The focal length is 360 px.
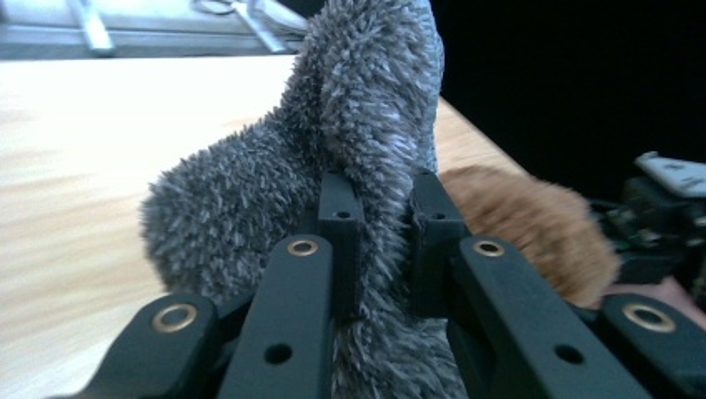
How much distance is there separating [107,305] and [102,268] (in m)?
0.03

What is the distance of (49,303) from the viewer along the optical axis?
8.79 inches

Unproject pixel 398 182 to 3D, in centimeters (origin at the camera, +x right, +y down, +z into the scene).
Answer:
(1.2, -0.5, 9.7)

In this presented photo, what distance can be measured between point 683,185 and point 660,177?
1.6 centimetres

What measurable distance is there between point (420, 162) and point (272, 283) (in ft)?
0.20

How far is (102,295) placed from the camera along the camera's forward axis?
237 mm

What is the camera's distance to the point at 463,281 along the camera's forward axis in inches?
2.84

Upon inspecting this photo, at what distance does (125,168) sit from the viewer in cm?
30.8

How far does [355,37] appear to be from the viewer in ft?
0.35

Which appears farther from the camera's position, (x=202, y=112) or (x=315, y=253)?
(x=202, y=112)

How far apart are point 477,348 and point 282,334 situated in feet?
0.13

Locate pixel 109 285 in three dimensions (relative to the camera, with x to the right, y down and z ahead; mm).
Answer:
(-165, 58, 242)

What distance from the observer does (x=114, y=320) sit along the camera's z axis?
0.23 metres

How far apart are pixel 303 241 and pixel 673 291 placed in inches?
14.46

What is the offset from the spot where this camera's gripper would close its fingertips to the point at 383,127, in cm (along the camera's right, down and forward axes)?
(0.4, -1.6, -0.6)

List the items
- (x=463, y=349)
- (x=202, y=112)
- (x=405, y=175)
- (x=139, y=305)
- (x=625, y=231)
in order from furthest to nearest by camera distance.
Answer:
(x=202, y=112)
(x=625, y=231)
(x=139, y=305)
(x=405, y=175)
(x=463, y=349)

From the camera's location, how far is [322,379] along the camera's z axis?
0.05 meters

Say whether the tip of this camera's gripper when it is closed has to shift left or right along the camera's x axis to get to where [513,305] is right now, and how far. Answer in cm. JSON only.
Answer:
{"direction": "right", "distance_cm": 2.2}

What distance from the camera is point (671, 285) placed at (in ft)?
0.99

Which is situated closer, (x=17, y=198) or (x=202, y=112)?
(x=17, y=198)

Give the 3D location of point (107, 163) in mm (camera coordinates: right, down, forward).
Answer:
(-209, -31, 305)

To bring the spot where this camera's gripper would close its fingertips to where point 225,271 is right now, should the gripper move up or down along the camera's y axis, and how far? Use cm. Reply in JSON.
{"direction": "down", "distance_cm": 2.5}

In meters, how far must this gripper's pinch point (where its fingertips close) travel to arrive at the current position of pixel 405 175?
0.01

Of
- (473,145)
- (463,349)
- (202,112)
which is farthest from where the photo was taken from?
(473,145)

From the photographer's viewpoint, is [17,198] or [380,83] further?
[17,198]

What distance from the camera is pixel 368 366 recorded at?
8.9 cm
